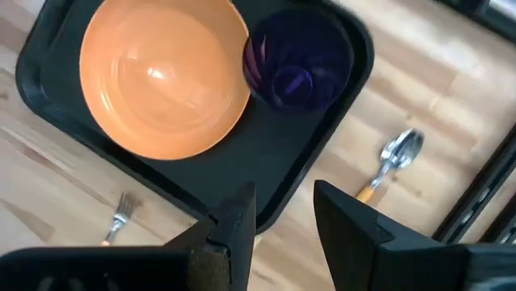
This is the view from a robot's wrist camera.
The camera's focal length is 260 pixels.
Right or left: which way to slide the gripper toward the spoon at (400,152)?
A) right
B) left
A
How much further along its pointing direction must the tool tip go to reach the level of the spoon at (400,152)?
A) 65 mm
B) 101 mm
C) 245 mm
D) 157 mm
C
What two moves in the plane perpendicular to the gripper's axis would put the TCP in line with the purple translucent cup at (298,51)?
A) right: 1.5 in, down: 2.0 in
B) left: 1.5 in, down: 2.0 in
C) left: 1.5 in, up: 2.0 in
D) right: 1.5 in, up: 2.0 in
D
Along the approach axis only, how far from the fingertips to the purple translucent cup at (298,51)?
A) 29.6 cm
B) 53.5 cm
A
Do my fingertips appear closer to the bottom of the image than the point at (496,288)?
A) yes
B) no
B
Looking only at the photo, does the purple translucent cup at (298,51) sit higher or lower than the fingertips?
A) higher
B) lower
A
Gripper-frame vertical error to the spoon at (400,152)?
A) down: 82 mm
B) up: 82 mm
A
